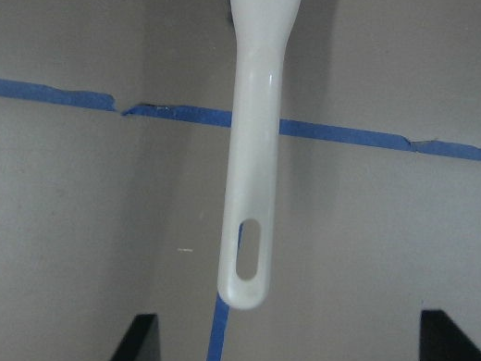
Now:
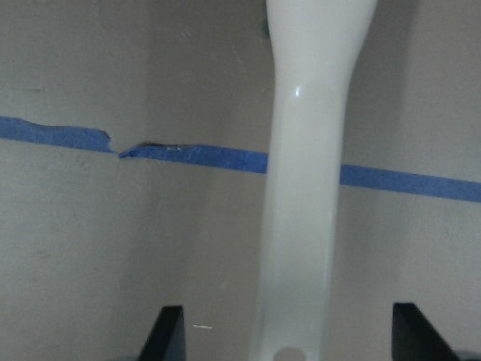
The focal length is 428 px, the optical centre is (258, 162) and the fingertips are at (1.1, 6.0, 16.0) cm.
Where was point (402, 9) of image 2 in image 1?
[326, 6]
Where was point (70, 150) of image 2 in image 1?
[84, 109]
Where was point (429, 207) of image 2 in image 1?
[352, 152]
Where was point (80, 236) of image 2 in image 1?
[90, 177]
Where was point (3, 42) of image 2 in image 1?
[34, 27]
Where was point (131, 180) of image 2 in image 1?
[130, 133]
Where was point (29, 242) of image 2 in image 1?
[49, 183]
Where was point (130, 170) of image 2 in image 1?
[130, 125]
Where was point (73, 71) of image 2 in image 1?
[87, 49]
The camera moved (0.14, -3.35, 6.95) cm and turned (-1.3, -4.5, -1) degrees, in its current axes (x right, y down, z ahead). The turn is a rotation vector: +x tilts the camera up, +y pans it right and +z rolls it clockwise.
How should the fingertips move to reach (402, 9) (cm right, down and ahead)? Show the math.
Match in image 1: (326, 6)
Lens distortion: small
Corrected for the turn = (326, 6) rotated by (1.3, 4.5, 1) degrees = (365, -6)
Parallax in x = 365 − 402 = -37 px
Pixels from centre = 365 − 258 = 107 px
Depth = (focal length × move right − pixels from centre × move ahead) ÷ parallax = (428 × 0.14 − 107 × 6.95) ÷ (-37) = (59.92 − 743.65) ÷ (-37) = -683.73 ÷ (-37) = 18.5 cm
Right of the camera = (x − centre x) × depth ÷ focal length = (402 − 258) × 18.5 ÷ 428 = 6.2 cm
Down from the camera = (y − centre y) × depth ÷ focal length = (9 − 162) × 18.5 ÷ 428 = -6.6 cm
Offset = (right, down, depth) − fingertips = (6.2, -6.6, 18.5) − (1.1, 6.0, 16.0) = (5.1, -12.6, 2.5) cm
Between the fingers? no
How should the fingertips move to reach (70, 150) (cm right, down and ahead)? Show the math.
Match in image 1: (84, 109)
Lens distortion: small
Corrected for the turn = (84, 109) rotated by (1.3, 4.5, 1) degrees = (123, 98)
Parallax in x = 123 − 70 = 53 px
Pixels from centre = 123 − 258 = -135 px
Depth = (focal length × move right − pixels from centre × move ahead) ÷ parallax = (428 × 0.14 − (-135) × 6.95) ÷ 53 = (59.92 − (-938.25)) ÷ 53 = 998.17 ÷ 53 = 18.8 cm
Right of the camera = (x − centre x) × depth ÷ focal length = (70 − 258) × 18.8 ÷ 428 = -8.3 cm
Down from the camera = (y − centre y) × depth ÷ focal length = (150 − 162) × 18.8 ÷ 428 = -0.5 cm
Offset = (right, down, depth) − fingertips = (-8.3, -0.5, 18.8) − (1.1, 6.0, 16.0) = (-9.4, -6.5, 2.8) cm
Between the fingers? no
